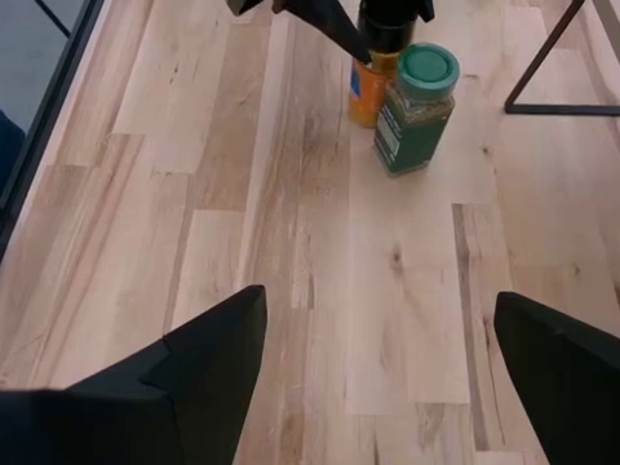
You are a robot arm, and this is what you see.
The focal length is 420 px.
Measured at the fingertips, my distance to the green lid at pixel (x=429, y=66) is 233 millimeters.
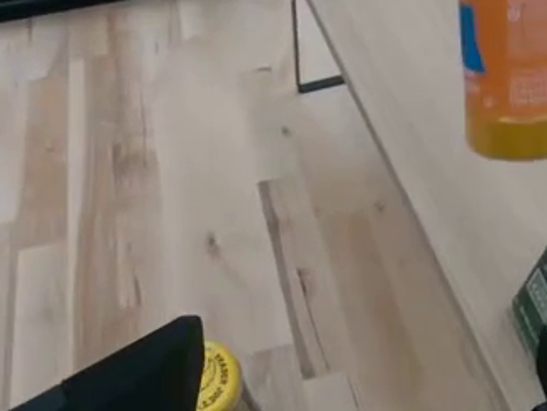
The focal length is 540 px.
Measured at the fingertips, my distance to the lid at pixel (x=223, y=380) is 210 millimeters.
